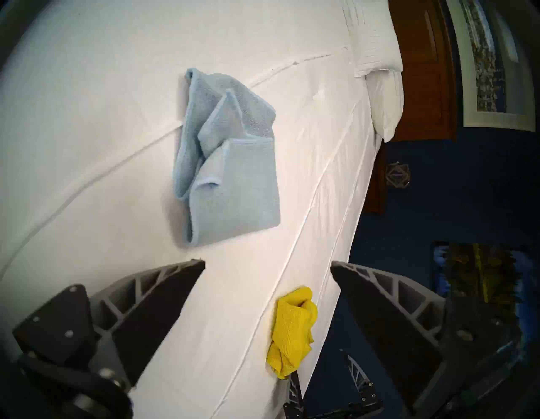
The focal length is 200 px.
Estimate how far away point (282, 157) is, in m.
0.317
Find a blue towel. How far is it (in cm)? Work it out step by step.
Location: (242, 179)
Edges: (220, 74), (228, 237)
Size in pixels = sqrt((228 - 220)**2 + (237 - 74)**2) = 163 px
Actual size ~ 15.9 cm
Distance from the camera = focal length * actual size / size in pixels = 200 * 15.9 / 163 = 19.5 cm
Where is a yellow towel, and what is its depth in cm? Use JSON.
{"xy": [297, 312], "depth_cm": 28.0}
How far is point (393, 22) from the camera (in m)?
1.137
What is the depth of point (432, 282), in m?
1.160
